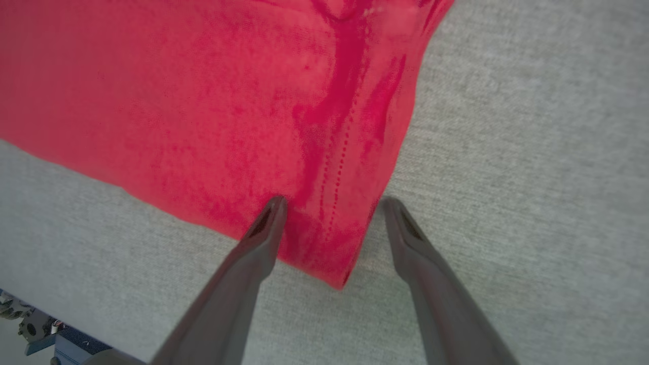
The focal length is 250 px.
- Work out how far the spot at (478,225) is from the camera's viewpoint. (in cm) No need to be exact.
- Looks like 9 cm.
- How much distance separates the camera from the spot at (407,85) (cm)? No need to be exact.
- Approximately 8 cm.
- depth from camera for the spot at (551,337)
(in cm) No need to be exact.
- I'd estimate 9 cm.
